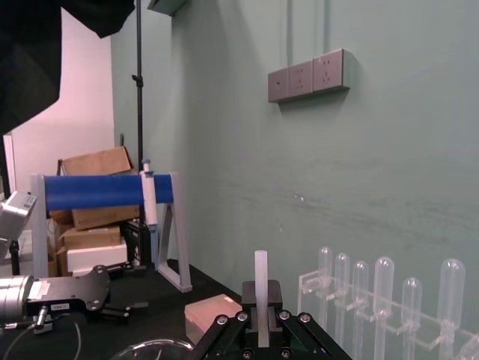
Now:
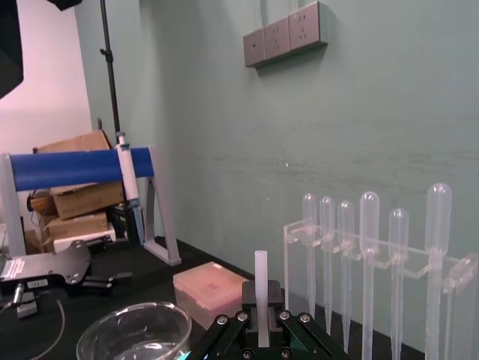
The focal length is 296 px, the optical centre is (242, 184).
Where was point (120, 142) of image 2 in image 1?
[144, 169]
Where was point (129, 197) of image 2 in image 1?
[148, 222]
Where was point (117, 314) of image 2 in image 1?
[134, 348]
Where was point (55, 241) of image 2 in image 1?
[69, 251]
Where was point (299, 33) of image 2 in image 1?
[322, 76]
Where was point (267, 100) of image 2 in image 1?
[287, 135]
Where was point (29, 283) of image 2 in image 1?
[52, 306]
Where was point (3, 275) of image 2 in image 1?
[30, 296]
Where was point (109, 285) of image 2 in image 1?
[126, 314]
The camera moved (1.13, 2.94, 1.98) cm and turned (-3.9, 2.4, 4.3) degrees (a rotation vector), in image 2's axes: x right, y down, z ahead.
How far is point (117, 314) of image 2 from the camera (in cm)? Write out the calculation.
Match in image 1: (134, 348)
Lens distortion: small
Without the rotation = (134, 348) rotated by (3.9, -2.4, -4.3) degrees = (136, 333)
Parallax in x = 136 - 117 = 19 px
Pixels from centre = 136 - 242 = -106 px
Depth = (focal length × move right - pixels from centre × move ahead) / parallax = (296 × 1.13 - (-106) × 1.98) / 19 = (334.48 - (-209.88)) / 19 = 544.36 / 19 = 28.7 cm
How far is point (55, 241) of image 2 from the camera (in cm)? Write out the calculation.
Match in image 1: (69, 251)
Lens distortion: small
Without the rotation = (69, 251) rotated by (3.9, -2.4, -4.3) degrees = (60, 245)
Parallax in x = 60 - 55 = 5 px, too small to triangulate
Estimated depth ≈ 156.6 cm
